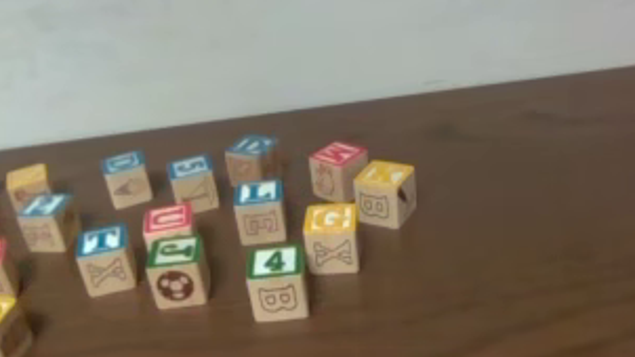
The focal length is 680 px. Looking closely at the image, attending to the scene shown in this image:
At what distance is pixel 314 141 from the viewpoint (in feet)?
1.85

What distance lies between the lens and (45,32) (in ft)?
1.91

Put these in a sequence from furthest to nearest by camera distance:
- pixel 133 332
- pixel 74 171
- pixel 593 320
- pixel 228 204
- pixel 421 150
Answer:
pixel 74 171, pixel 421 150, pixel 228 204, pixel 133 332, pixel 593 320

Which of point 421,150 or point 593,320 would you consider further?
point 421,150

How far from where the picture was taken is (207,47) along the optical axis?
1.955 feet

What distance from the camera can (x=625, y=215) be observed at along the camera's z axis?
1.396ft

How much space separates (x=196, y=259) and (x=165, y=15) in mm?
279

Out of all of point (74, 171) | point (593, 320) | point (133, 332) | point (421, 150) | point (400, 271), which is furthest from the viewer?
point (74, 171)

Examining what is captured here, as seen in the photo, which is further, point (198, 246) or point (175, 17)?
point (175, 17)

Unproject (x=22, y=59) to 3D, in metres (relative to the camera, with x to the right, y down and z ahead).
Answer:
(-0.263, -0.106, 0.593)

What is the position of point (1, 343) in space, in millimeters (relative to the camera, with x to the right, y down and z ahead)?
(-170, 89, 349)

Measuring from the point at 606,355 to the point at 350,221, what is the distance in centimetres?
14.8

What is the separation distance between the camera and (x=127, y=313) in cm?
39.1

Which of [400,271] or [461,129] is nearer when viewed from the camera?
[400,271]

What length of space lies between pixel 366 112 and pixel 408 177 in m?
0.18

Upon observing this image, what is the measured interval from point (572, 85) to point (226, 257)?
34.8 cm

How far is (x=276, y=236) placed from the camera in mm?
437

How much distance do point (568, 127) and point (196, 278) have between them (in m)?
0.32

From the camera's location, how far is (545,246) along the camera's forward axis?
40.6 centimetres

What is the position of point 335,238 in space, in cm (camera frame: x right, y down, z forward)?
(0.9, 3.5, 39.2)

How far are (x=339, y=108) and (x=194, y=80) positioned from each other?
0.13m

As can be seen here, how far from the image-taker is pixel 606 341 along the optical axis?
0.34 metres

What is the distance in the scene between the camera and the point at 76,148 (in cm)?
61.3
